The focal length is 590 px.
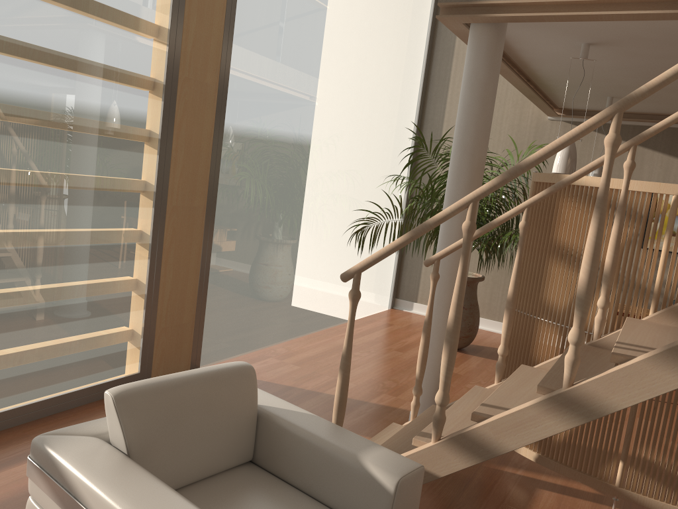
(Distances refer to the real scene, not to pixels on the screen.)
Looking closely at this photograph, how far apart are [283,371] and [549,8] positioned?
294 cm

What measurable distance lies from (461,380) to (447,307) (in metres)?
1.56

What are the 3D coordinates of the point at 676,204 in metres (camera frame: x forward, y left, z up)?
(2.71, -1.56, 0.23)

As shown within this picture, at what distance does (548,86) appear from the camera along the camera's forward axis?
504cm

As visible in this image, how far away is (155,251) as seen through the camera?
3.66m

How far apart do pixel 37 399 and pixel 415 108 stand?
504 centimetres

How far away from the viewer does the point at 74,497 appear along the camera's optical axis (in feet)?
5.35

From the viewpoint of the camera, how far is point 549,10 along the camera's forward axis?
297cm

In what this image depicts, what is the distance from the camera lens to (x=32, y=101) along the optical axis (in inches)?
111

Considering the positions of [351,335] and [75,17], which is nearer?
[351,335]

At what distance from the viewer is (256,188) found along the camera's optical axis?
14.6 feet

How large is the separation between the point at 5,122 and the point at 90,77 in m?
0.52

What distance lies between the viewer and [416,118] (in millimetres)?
6848

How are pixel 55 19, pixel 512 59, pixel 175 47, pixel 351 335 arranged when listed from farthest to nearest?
1. pixel 512 59
2. pixel 175 47
3. pixel 55 19
4. pixel 351 335

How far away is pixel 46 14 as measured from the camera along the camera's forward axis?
2.80m

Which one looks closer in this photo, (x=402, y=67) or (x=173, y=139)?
(x=173, y=139)

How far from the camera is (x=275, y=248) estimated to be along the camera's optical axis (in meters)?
4.81

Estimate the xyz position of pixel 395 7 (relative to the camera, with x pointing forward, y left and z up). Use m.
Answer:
(5.90, -0.57, 2.48)

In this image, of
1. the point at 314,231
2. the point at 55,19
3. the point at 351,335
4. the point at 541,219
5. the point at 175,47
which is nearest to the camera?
the point at 351,335

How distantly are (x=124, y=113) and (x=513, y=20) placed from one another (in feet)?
7.11

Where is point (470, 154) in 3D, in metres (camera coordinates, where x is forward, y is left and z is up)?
(3.28, -0.73, 0.56)

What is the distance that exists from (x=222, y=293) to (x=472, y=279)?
2.37 meters

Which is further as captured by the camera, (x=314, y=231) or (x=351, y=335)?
(x=314, y=231)
